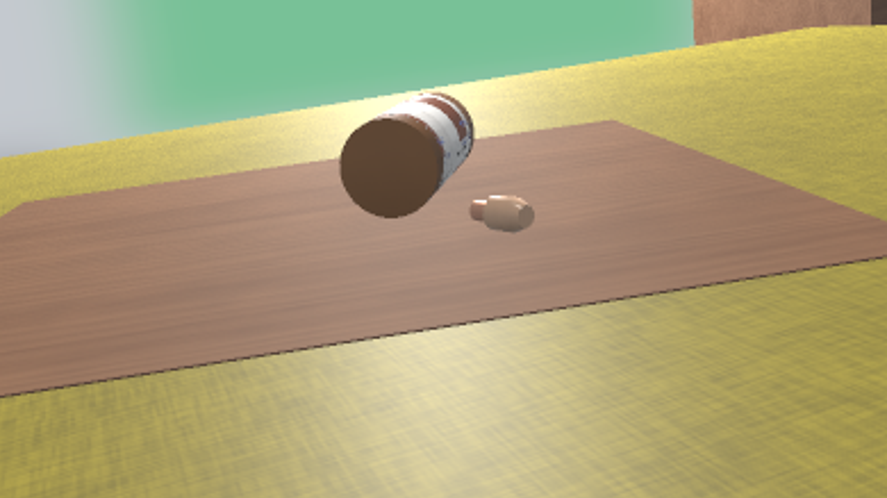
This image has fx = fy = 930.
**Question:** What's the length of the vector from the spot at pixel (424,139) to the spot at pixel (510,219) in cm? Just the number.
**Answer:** 8

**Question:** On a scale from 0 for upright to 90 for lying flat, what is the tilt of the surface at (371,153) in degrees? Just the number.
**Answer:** 0

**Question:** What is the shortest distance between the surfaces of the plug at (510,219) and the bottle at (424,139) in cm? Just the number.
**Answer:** 4

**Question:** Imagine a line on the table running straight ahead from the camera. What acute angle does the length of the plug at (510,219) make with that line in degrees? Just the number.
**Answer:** 40

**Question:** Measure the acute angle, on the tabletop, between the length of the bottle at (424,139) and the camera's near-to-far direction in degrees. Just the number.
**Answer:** 13

